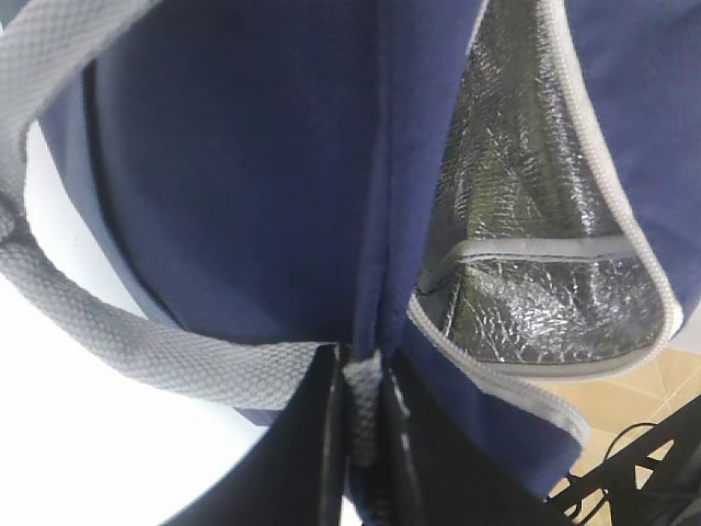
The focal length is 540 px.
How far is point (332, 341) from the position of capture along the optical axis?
12.6 cm

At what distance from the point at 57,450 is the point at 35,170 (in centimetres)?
13.4

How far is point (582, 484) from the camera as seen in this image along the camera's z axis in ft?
1.990

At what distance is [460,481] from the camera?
0.229 feet

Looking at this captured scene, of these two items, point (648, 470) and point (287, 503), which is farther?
point (648, 470)

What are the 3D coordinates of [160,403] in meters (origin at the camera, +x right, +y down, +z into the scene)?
(-0.099, 0.083, 0.282)

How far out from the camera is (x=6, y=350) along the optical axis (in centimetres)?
25.0

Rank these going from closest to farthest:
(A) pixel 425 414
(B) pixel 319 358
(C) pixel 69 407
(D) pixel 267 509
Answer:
(D) pixel 267 509 → (A) pixel 425 414 → (B) pixel 319 358 → (C) pixel 69 407

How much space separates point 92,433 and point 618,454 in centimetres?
53.7

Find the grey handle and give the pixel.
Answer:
(144,350)

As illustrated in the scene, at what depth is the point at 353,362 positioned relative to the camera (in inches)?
4.17

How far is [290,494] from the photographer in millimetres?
66

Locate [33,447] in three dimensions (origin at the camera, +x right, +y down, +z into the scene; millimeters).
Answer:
(-150, 96, 257)

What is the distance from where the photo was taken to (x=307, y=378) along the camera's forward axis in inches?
3.99

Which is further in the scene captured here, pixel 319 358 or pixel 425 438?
pixel 319 358

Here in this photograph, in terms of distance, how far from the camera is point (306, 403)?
0.091 m

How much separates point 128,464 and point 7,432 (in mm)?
58
